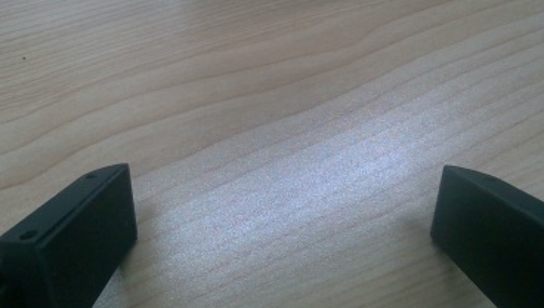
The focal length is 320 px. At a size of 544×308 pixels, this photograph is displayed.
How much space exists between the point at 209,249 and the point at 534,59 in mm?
149

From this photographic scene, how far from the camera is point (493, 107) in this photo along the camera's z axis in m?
0.125

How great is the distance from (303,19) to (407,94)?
5.5 cm

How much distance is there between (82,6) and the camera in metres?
0.142

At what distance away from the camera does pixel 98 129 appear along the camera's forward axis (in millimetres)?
113

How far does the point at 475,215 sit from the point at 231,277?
2.50 inches

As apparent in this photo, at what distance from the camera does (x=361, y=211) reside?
0.103m

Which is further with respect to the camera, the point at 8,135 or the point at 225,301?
the point at 8,135

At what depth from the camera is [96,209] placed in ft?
0.223

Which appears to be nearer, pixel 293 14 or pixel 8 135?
pixel 8 135

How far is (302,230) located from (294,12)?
0.098 meters

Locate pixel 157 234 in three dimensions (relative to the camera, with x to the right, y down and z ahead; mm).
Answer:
(-35, 25, 97)

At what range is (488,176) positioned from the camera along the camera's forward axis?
7.4 cm

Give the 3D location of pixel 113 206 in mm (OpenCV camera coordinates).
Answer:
(-38, 13, 74)

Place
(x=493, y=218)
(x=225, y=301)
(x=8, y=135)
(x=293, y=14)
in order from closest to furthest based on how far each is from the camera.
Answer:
(x=493, y=218) < (x=225, y=301) < (x=8, y=135) < (x=293, y=14)

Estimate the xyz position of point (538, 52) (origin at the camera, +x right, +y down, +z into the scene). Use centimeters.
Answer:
(11.1, -4.2, 13.9)

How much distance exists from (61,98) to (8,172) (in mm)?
32

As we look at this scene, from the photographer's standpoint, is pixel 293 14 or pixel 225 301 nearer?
pixel 225 301

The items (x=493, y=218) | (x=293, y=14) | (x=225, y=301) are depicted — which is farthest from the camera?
(x=293, y=14)

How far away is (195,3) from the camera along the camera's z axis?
0.145 metres

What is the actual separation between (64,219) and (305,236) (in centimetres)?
6.5

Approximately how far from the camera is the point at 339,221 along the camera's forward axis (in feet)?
0.333

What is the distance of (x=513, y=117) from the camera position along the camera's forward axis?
123 mm
